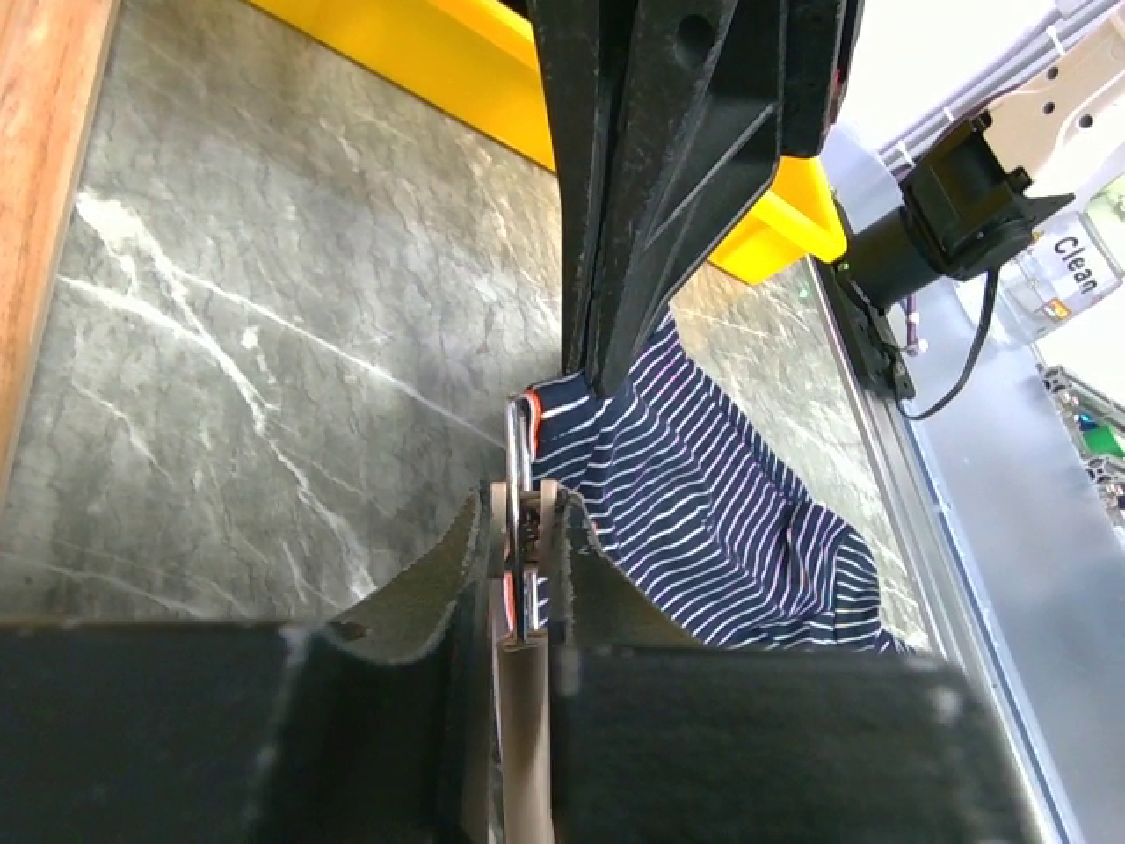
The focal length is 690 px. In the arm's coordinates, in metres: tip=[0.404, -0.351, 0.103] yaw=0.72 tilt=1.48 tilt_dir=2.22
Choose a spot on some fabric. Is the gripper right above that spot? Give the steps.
Fabric: pixel (709, 523)
Going straight down, the gripper lands at: (532, 508)
Error right in the picture ~ 0.145 m
Error up in the picture ~ 0.067 m (measured parallel to the ground, though from here the point appears below the landing spot)
Picture right, in the arm's axes = (cos(yaw), sin(yaw)) = (cos(0.72), sin(0.72)) = (0.752, 0.659)
Picture up, in the arm's axes = (-sin(yaw), cos(yaw)) = (-0.659, 0.752)
Move = error right * picture right + error up * picture up = 0.145 * (0.752, 0.659) + 0.067 * (-0.659, 0.752) = (0.065, 0.146) m
Target = tip + move = (0.404, -0.351) + (0.065, 0.146) = (0.469, -0.205) m
Distance to move = sqrt(0.065**2 + 0.146**2) = 0.160 m
Lined up (within 0.02 m)? 0.160 >= 0.02, so no
